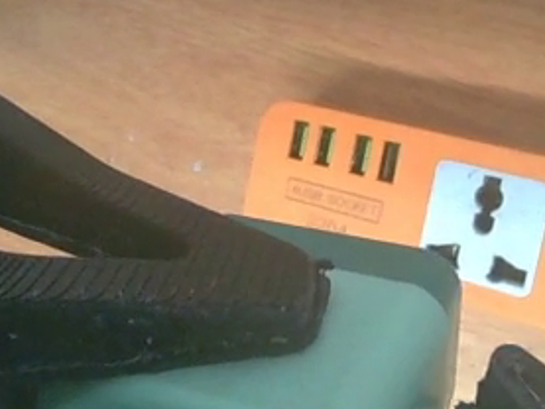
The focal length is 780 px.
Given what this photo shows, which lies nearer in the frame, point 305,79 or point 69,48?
point 305,79

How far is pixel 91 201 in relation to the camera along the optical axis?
10.1cm

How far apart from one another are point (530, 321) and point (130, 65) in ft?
0.600

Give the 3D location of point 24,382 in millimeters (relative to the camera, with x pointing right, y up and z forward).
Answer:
(-27, -19, 85)

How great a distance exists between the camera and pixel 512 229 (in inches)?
8.87

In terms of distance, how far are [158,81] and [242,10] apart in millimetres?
47

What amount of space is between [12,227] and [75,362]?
36mm

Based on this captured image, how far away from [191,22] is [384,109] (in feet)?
0.284

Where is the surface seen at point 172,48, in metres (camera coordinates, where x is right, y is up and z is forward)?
(-0.040, 0.063, 0.306)

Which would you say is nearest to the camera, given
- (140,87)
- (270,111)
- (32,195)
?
(32,195)

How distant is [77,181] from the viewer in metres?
0.102

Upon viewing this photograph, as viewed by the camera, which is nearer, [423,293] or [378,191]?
[423,293]

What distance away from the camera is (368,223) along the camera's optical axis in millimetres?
243

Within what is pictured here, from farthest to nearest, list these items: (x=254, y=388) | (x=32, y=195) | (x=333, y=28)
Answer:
1. (x=333, y=28)
2. (x=32, y=195)
3. (x=254, y=388)

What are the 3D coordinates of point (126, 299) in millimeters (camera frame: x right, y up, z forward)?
(-15, -9, 79)

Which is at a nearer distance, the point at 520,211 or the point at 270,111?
the point at 520,211

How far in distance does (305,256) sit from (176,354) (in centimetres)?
2.0

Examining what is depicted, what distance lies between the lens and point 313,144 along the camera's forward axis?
0.818 ft

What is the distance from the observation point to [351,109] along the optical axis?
0.275 meters

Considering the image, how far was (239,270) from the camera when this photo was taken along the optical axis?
0.088 meters

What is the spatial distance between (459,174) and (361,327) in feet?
0.493

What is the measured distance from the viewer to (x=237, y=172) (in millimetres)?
297

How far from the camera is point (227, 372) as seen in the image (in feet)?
0.272
